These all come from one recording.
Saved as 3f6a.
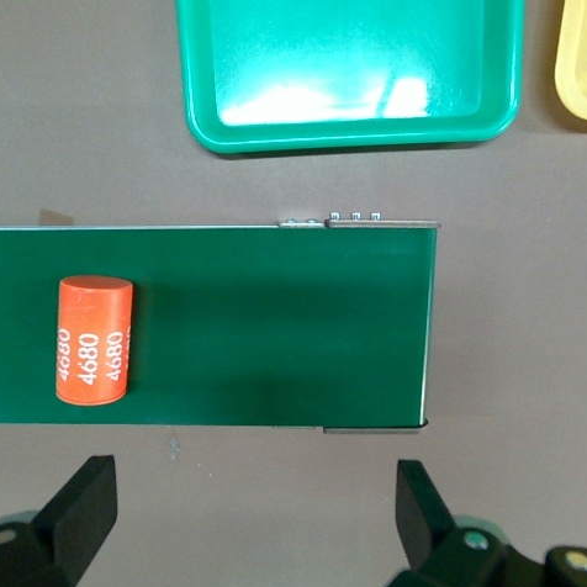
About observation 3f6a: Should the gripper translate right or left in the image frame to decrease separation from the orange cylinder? left
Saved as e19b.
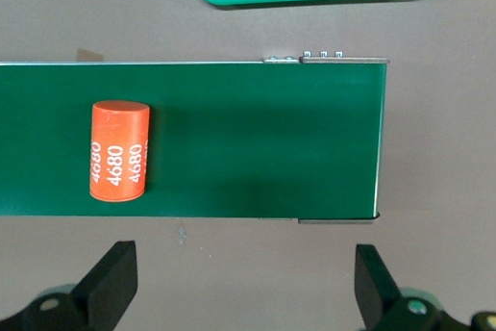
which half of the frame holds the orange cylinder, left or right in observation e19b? left
